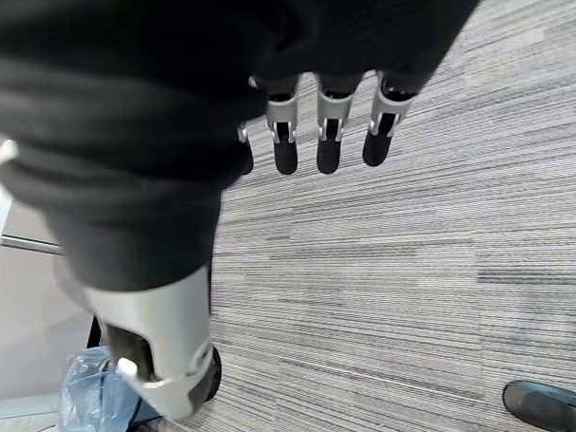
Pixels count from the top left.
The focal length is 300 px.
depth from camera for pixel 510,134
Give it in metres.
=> 0.589 m
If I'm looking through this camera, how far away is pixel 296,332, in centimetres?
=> 73.4 cm
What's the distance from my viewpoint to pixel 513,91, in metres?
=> 0.600 m
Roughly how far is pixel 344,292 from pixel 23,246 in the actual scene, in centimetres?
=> 89.5 cm
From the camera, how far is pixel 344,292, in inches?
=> 27.1 in
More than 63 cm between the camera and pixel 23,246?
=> yes
